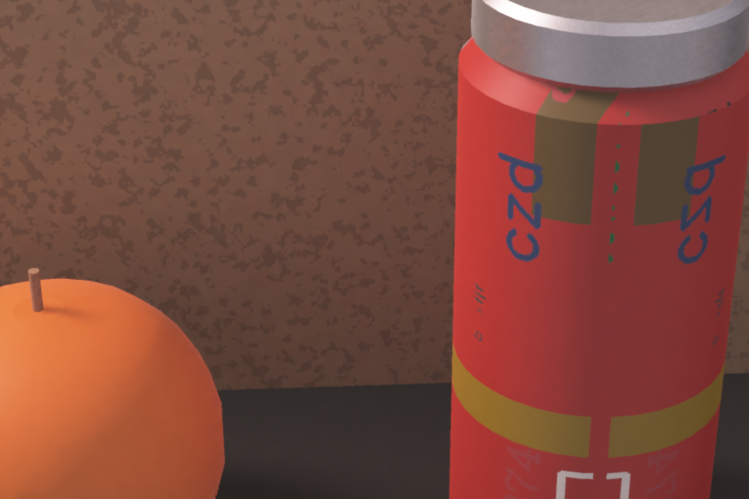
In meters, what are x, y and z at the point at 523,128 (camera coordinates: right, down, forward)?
(0.031, -0.025, 0.353)

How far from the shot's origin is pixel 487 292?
380 millimetres

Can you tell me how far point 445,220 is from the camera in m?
0.48

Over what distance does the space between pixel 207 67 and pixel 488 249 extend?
11.3cm

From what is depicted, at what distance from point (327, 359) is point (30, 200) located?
0.10 metres

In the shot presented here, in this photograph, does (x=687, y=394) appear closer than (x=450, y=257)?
Yes

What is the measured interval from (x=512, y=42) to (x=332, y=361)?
6.67 inches

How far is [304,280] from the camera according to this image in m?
0.48

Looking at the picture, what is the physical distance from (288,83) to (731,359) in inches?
6.17

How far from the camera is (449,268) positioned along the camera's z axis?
484 mm

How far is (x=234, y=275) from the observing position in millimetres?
481

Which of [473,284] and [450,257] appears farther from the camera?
[450,257]

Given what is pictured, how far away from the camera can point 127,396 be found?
15.03 inches

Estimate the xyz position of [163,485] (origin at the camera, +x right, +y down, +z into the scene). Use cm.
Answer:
(-4.7, 5.3, 38.5)

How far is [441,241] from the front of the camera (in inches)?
18.88

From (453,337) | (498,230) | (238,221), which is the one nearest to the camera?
(498,230)

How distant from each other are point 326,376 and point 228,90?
0.09 meters

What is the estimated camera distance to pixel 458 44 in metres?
0.45

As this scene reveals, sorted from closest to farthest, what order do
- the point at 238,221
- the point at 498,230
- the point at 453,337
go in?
the point at 498,230 → the point at 453,337 → the point at 238,221

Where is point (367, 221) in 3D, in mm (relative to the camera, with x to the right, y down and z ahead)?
(-2, -8, 475)

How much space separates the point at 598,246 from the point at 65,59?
6.39 inches

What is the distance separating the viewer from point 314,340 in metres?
0.49
